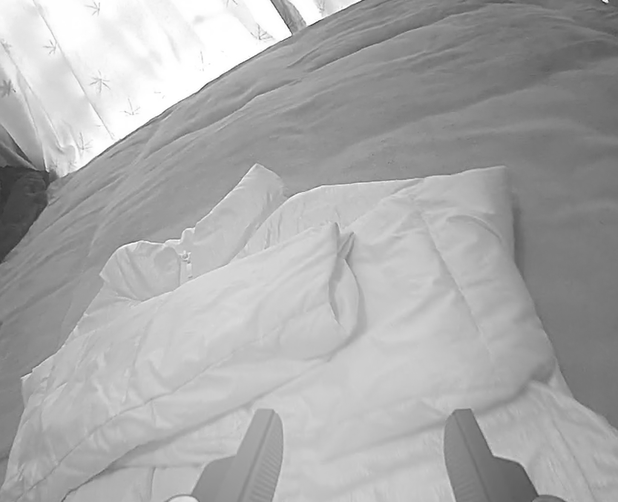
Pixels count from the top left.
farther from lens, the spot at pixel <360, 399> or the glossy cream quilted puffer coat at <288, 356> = glossy cream quilted puffer coat at <288, 356>
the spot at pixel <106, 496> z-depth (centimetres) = 29.3
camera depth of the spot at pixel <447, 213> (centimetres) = 29.8
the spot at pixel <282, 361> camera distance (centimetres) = 27.2
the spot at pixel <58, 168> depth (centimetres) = 143.8
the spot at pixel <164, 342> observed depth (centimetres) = 31.6
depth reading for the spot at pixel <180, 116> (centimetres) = 109.7
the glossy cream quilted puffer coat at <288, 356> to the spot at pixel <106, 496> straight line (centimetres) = 19.4
